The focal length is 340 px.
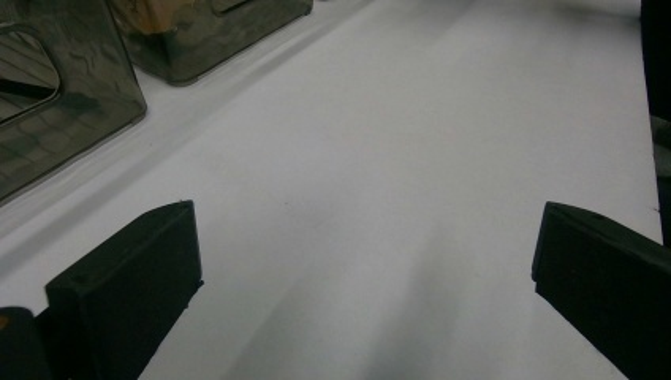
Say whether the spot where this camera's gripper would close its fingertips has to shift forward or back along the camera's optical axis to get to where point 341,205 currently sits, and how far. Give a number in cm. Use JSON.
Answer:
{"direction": "forward", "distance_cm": 5.0}

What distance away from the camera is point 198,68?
0.210 m

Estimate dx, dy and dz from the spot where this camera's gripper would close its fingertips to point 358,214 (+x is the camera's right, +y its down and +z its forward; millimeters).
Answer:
(1, 4, 47)

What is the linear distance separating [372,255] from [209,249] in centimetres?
6.8

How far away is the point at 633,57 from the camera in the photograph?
294 millimetres

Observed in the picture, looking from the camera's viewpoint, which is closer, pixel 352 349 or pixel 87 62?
pixel 352 349

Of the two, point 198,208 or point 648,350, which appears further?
point 198,208

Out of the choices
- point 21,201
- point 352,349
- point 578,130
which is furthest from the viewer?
point 578,130

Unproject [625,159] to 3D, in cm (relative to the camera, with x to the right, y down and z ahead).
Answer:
(17.6, -1.9, 20.6)

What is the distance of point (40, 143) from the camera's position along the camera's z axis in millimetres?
146

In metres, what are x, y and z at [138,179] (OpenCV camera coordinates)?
(-0.093, -0.005, 0.161)

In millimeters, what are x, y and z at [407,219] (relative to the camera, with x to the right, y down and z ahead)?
(34, 14, 162)

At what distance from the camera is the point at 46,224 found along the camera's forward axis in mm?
142

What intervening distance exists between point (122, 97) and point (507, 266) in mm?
200

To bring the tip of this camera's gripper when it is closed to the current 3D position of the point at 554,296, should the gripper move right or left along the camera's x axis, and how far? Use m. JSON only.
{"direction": "right", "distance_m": 0.040}

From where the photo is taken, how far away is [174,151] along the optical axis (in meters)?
0.175

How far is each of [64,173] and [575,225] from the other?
7.80 inches

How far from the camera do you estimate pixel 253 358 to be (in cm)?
11.7

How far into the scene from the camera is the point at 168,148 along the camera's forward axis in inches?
6.93

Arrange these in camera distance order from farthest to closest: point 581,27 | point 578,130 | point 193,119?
point 581,27
point 578,130
point 193,119

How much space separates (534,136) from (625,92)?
0.112 m

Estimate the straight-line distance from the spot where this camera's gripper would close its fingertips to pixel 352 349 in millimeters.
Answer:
50

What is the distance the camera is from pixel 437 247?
0.503ft

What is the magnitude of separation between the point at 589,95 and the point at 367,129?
0.177 meters

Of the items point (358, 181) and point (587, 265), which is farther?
point (358, 181)

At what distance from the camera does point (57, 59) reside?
5.42 inches

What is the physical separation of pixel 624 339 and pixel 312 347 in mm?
89
